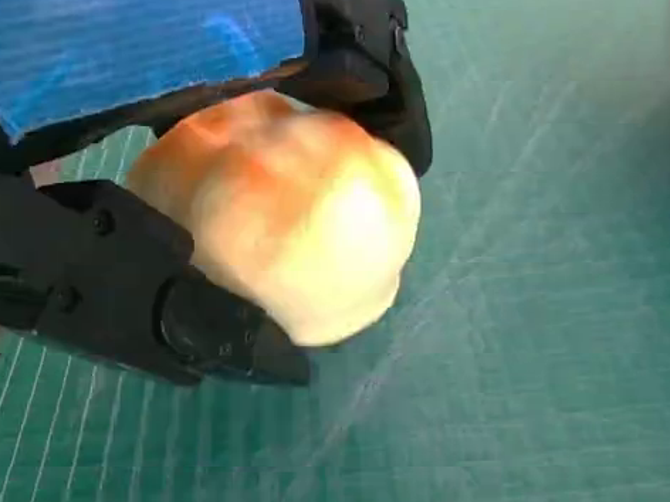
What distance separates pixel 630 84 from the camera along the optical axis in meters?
0.262

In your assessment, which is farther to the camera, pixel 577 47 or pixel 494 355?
pixel 577 47

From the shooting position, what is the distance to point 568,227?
20.8 centimetres

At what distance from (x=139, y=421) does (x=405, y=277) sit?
10.0cm

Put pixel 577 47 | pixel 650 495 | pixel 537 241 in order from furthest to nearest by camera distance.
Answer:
pixel 577 47 > pixel 537 241 > pixel 650 495

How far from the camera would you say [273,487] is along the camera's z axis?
0.512 feet

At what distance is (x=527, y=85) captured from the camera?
268 mm

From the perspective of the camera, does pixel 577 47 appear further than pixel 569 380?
Yes

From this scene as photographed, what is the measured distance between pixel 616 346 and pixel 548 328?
20 mm

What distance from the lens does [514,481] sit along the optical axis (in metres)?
0.153

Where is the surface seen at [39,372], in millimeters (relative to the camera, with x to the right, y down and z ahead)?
(-99, 40, 184)

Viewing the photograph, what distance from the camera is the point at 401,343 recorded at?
182 millimetres

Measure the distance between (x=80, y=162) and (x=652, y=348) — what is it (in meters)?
0.242

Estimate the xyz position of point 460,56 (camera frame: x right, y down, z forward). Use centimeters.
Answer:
(6.6, -10.4, 29.1)

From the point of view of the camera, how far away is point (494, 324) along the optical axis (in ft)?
0.605

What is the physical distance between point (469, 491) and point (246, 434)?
6.4 cm

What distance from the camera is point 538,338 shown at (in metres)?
0.180

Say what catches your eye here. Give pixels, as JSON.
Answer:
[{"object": "roll", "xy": [283, 214]}]
